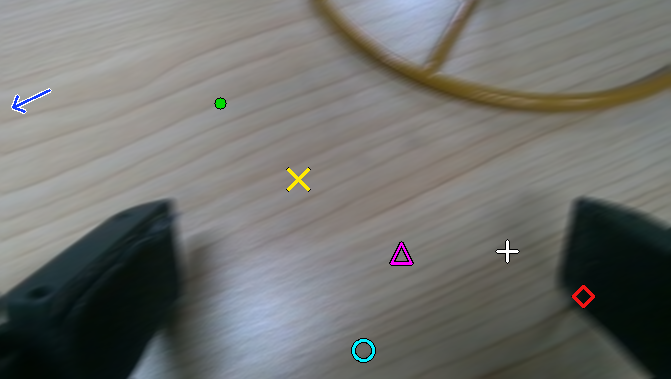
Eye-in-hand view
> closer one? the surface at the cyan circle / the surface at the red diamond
surface at the red diamond
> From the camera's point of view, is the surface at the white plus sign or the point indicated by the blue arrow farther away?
point indicated by the blue arrow
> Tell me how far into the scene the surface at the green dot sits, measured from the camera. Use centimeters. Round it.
15
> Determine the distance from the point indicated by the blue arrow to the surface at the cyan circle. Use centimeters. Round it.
16
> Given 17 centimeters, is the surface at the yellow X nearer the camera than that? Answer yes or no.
Yes
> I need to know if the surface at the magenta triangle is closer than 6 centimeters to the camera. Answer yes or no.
No
